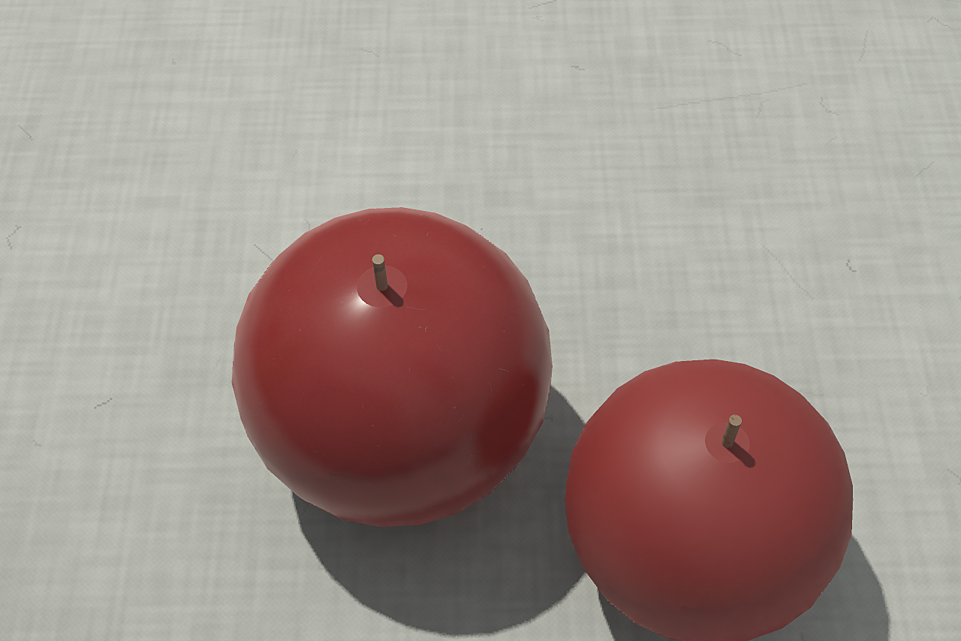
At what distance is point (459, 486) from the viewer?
27.0 cm

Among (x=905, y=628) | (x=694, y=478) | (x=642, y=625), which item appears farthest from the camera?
(x=905, y=628)

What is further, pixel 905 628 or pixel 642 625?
pixel 905 628

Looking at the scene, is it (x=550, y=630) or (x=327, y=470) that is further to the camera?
(x=550, y=630)

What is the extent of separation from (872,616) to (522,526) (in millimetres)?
87

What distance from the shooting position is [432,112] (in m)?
0.380

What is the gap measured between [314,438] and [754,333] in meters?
0.136

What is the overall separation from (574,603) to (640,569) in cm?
4.6

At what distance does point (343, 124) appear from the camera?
0.378 metres

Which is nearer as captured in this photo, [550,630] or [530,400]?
[530,400]

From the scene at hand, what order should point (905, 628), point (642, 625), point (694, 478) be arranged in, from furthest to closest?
point (905, 628) > point (642, 625) > point (694, 478)

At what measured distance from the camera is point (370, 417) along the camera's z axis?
10.11 inches

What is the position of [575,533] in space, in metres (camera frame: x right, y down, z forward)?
(0.021, 0.047, 0.272)

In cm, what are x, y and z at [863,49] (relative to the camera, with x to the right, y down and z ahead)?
(12.2, -8.6, 39.2)

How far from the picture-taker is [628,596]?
26.2cm

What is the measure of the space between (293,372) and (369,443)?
0.022 meters

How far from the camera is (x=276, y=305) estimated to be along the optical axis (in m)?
0.268

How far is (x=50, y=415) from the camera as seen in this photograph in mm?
326

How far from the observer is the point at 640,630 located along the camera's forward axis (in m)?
0.294

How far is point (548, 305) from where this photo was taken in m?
0.342

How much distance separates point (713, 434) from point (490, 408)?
0.156ft

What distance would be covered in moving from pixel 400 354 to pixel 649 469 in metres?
0.057

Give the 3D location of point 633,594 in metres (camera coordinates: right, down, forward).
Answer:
(0.033, 0.058, 0.261)
